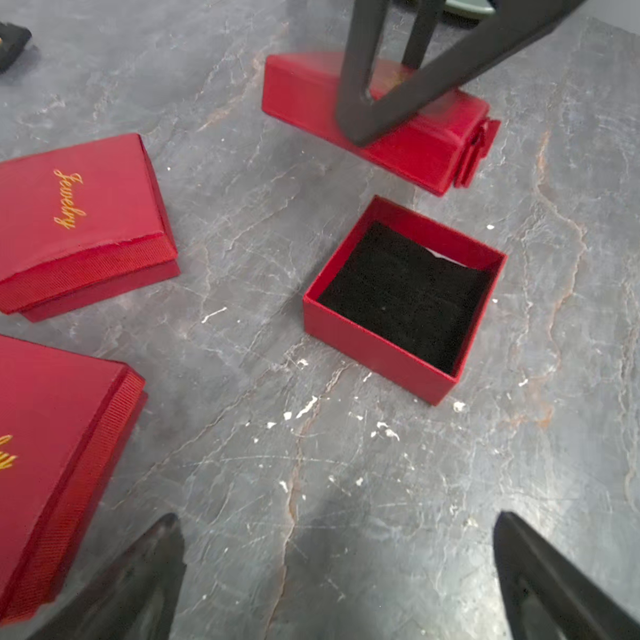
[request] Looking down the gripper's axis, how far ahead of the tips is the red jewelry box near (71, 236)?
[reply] Around 11 cm to go.
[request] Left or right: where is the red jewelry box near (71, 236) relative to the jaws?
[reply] Left, as far as I can tell.
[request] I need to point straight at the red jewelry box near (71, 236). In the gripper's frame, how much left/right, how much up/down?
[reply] It's 13 cm to the left and 4 cm up.
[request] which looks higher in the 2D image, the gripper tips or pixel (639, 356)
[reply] Pixel (639, 356) is higher in the 2D image.
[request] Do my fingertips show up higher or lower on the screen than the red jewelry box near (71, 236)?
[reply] The fingertips are lower in the 2D image.
